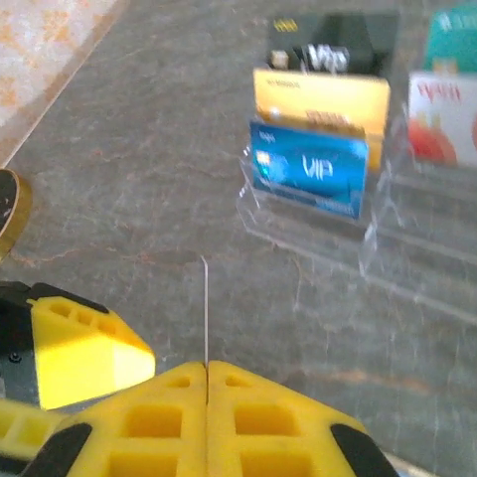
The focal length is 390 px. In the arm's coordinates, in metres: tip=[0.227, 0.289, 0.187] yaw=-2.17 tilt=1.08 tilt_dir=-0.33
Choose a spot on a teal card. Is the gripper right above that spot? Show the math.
Teal card: pixel (473, 35)
Where the gripper would land: (343, 436)
Error right in the image ≈ 0.107 m
Error up in the image ≈ 0.150 m
Image right, in the arm's axes = (cos(yaw), sin(yaw)) = (cos(-2.17), sin(-2.17)) = (-0.564, -0.826)
Image up, in the arm's axes = (-sin(yaw), cos(yaw)) = (0.826, -0.564)
Move = error right × image right + error up × image up = 0.107 × (-0.564, -0.826) + 0.150 × (0.826, -0.564) = (0.064, -0.173) m
Goal = tip + move = (0.227, 0.289) + (0.064, -0.173) = (0.291, 0.116) m
Length of the move = √(0.064² + (-0.173)²) = 0.184 m
Lined up (within 0.02 m)? 0.184 ≥ 0.02, so no
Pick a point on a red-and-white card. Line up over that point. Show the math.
Red-and-white card: pixel (470, 124)
Where the gripper would land: (343, 436)
Error right in the image ≈ 0.101 m
Error up in the image ≈ 0.131 m
Image right, in the arm's axes = (cos(yaw), sin(yaw)) = (cos(-2.17), sin(-2.17)) = (-0.564, -0.826)
Image up, in the arm's axes = (-sin(yaw), cos(yaw)) = (0.826, -0.564)
Move = error right × image right + error up × image up = 0.101 × (-0.564, -0.826) + 0.131 × (0.826, -0.564) = (0.051, -0.157) m
Goal = tip + move = (0.227, 0.289) + (0.051, -0.157) = (0.278, 0.132) m
Length of the move = √(0.051² + (-0.157)²) = 0.165 m
Lined up before moving (within 0.02 m)? 0.165 ≥ 0.02, so no
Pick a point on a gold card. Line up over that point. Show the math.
Gold card: pixel (319, 100)
Where the gripper would land: (343, 436)
Error right in the image ≈ 0.034 m (measured parallel to the ground, though from here the point appears left of the landing spot)
Error up in the image ≈ 0.176 m
Image right, in the arm's axes = (cos(yaw), sin(yaw)) = (cos(-2.17), sin(-2.17)) = (-0.564, -0.826)
Image up, in the arm's axes = (-sin(yaw), cos(yaw)) = (0.826, -0.564)
Move = error right × image right + error up × image up = 0.034 × (-0.564, -0.826) + 0.176 × (0.826, -0.564) = (0.126, -0.127) m
Goal = tip + move = (0.227, 0.289) + (0.126, -0.127) = (0.353, 0.162) m
Length of the move = √(0.126² + (-0.127)²) = 0.179 m
Lined up before moving (within 0.02 m)? 0.179 ≥ 0.02, so no
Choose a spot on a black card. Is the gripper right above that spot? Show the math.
Black card: pixel (336, 44)
Where the gripper would land: (343, 436)
Error right in the image ≈ 0.051 m
Error up in the image ≈ 0.198 m
Image right, in the arm's axes = (cos(yaw), sin(yaw)) = (cos(-2.17), sin(-2.17)) = (-0.564, -0.826)
Image up, in the arm's axes = (-sin(yaw), cos(yaw)) = (0.826, -0.564)
Move = error right × image right + error up × image up = 0.051 × (-0.564, -0.826) + 0.198 × (0.826, -0.564) = (0.135, -0.154) m
Goal = tip + move = (0.227, 0.289) + (0.135, -0.154) = (0.362, 0.135) m
Length of the move = √(0.135² + (-0.154)²) = 0.205 m
Lined up (within 0.02 m)? 0.205 ≥ 0.02, so no
